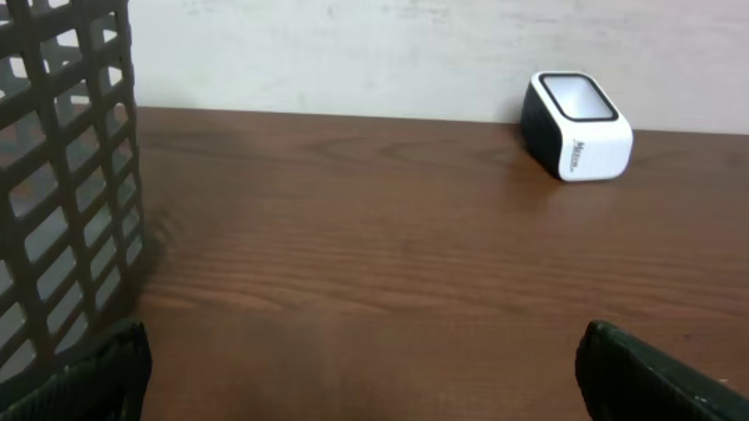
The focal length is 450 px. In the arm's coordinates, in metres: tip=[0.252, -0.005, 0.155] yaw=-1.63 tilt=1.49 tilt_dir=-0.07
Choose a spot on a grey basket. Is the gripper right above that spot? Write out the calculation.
Grey basket: pixel (13, 263)
Going straight down, the gripper lands: below the picture
Error right in the picture ≈ -0.132 m
Error up in the picture ≈ 0.069 m
Picture right, in the arm's axes = (cos(yaw), sin(yaw)) = (cos(-1.63), sin(-1.63)) = (-0.059, -0.998)
Picture up, in the arm's axes = (-sin(yaw), cos(yaw)) = (0.998, -0.059)
Move = error right * picture right + error up * picture up = -0.132 * (-0.059, -0.998) + 0.069 * (0.998, -0.059) = (0.077, 0.128) m
Target = tip + move = (0.252, -0.005) + (0.077, 0.128) = (0.329, 0.123) m
Length of the move = sqrt(0.077^2 + 0.128^2) = 0.149 m
Lined up (within 0.02 m)? 0.149 >= 0.02, so no
